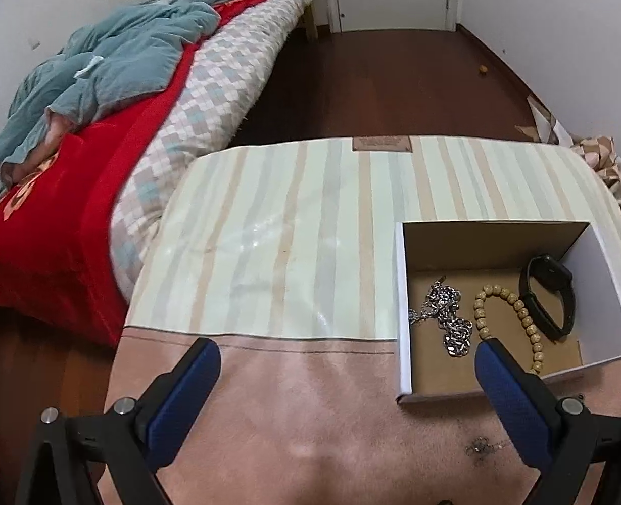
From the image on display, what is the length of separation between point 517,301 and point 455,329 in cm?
6.5

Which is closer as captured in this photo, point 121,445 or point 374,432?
point 121,445

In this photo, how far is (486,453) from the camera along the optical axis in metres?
0.170

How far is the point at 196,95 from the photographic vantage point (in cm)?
50.8

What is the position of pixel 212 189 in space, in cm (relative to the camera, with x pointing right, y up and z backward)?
(-12.4, 7.9, -37.3)

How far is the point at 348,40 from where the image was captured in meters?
1.704

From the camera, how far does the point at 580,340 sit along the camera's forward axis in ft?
0.611

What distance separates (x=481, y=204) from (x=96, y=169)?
0.513m

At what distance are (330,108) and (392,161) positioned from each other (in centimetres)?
101.4

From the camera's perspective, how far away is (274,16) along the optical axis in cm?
85.8

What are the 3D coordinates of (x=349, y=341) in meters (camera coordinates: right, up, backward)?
(0.031, -0.072, -0.244)

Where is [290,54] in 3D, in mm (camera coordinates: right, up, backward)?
(-157, 1245, -1673)

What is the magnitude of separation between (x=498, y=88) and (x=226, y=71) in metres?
1.343

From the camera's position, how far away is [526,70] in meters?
1.020

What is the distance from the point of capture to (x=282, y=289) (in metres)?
0.280

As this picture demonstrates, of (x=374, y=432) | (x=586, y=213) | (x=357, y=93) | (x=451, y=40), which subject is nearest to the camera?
(x=374, y=432)

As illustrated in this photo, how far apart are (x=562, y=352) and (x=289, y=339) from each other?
0.242m

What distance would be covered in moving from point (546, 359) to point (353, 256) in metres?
0.202

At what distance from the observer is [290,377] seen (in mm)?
235

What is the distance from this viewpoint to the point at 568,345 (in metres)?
0.194

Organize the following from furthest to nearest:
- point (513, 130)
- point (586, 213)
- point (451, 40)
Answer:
point (451, 40)
point (513, 130)
point (586, 213)

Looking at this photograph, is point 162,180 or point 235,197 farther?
point 162,180

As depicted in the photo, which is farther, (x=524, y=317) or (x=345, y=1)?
(x=345, y=1)
